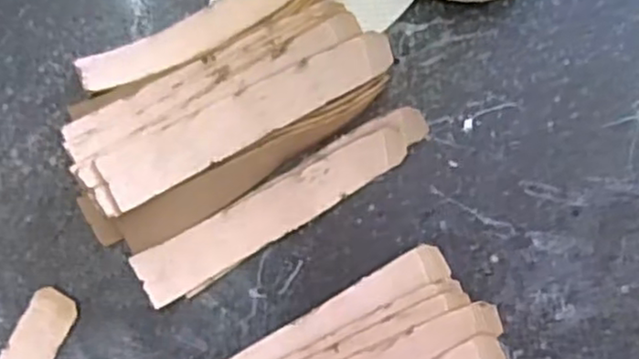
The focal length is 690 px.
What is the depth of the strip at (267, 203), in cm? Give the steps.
Edge pixels: (143, 286), (427, 124)
Actual span ≈ 13.1 cm
Apparent span = √((427 − 143)² + (286 − 124)²) = 327 px
Depth = focal length × actual span ÷ apparent span = 690 × 13.1 ÷ 327 = 27.6 cm
